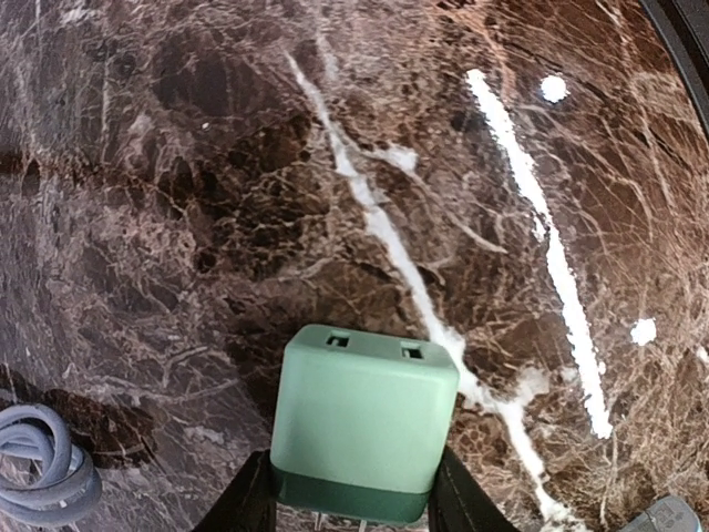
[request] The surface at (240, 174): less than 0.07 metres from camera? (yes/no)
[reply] No.
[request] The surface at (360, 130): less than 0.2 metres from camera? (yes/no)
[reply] Yes.
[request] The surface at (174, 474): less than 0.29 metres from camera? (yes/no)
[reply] Yes.
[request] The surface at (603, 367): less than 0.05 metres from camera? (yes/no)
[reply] No.
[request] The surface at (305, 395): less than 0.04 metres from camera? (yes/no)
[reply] No.
